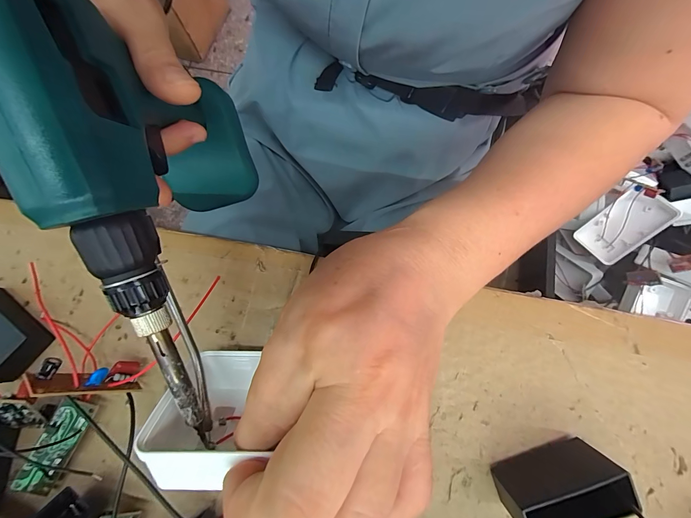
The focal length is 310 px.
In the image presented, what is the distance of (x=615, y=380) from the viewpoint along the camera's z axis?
166 mm

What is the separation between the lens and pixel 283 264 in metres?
0.186

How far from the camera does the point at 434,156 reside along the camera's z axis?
315mm

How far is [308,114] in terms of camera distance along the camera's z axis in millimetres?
308

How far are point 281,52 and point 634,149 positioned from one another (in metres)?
0.288

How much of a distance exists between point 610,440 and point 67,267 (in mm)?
317

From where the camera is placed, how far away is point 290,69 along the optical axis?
287mm

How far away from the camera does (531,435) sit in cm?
16.0

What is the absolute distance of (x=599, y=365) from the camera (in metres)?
0.167

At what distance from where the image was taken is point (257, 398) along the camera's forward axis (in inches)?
4.07

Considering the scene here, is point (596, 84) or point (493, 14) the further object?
point (596, 84)

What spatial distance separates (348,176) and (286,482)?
312 millimetres

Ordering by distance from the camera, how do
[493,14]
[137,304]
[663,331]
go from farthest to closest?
[663,331] > [493,14] > [137,304]

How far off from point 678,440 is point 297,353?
20.3cm

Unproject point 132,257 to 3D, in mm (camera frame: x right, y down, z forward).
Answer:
(-75, -1, 112)

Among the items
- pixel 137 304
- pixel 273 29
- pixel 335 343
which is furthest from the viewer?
pixel 273 29

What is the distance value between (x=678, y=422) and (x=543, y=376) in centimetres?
7.0

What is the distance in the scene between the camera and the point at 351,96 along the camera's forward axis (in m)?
0.280

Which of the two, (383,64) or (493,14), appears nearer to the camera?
(493,14)

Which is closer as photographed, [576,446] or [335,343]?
[335,343]

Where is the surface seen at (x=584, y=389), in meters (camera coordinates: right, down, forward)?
(0.126, 0.069, 0.164)

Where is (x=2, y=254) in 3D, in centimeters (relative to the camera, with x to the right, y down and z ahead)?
(-20.6, -0.3, 19.3)

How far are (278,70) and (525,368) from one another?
0.320 metres
